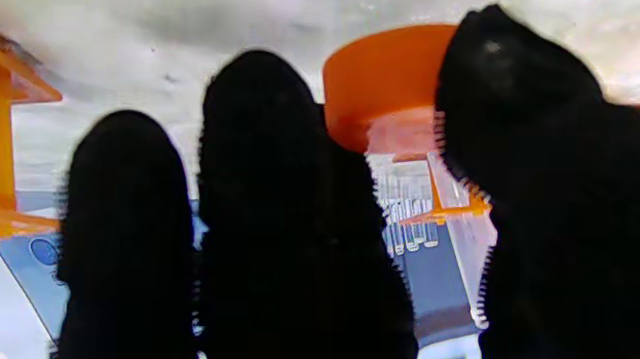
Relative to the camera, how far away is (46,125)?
27.1 cm

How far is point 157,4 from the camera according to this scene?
6.27 inches

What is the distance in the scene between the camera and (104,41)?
0.181 meters

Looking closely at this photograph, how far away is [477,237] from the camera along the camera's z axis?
33.1 centimetres

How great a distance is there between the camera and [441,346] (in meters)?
1.203

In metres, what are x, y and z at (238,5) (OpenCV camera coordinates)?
(-0.022, -0.048, 0.162)

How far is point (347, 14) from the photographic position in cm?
17.2

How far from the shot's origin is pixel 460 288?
1.272 metres

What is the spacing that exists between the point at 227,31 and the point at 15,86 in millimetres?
71

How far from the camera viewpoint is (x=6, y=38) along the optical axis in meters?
0.175

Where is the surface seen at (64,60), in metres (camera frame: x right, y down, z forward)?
(-0.082, -0.038, 0.194)

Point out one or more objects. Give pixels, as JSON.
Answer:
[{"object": "orange cap", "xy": [381, 85]}]

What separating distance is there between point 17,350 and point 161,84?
44.3 centimetres
